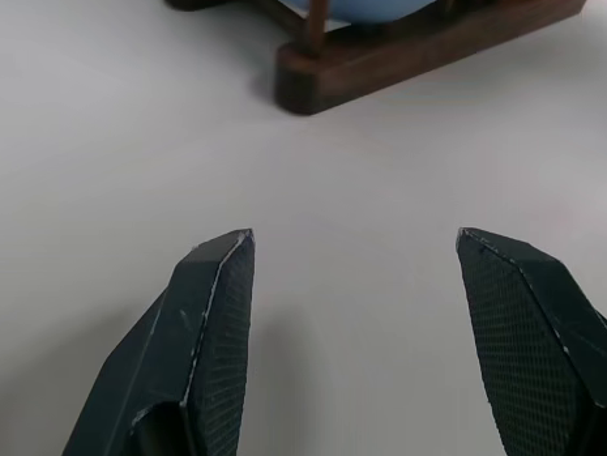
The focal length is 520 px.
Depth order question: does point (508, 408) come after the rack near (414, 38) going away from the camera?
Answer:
no
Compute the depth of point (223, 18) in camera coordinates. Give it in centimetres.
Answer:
I'd estimate 24.5 cm.
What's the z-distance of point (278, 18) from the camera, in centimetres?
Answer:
That's 24.0 cm.
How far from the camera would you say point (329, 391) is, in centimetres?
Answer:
11.6 cm or so.
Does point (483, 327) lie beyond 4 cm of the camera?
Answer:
yes
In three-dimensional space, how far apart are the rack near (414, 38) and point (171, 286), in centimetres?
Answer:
Estimated: 18.5 cm.
